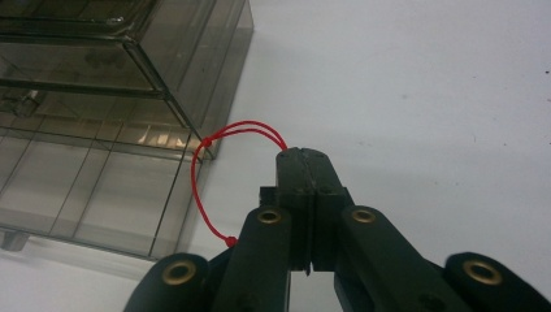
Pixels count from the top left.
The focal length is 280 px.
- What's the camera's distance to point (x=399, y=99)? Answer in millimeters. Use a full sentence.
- The distance between the lens and point (x=399, y=99) is 202 millimeters.
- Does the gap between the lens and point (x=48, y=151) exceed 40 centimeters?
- No.
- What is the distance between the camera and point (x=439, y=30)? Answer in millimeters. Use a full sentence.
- The range from the camera to point (x=439, y=30) is 227 millimeters.
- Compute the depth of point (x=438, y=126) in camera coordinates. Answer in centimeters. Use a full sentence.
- From the viewpoint of this photo, point (x=438, y=126) is 19.0 centimeters away.
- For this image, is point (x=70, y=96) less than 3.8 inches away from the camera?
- No.
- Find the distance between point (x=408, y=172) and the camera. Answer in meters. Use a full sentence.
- In this image, the depth of point (x=408, y=172) is roughly 0.178 meters.
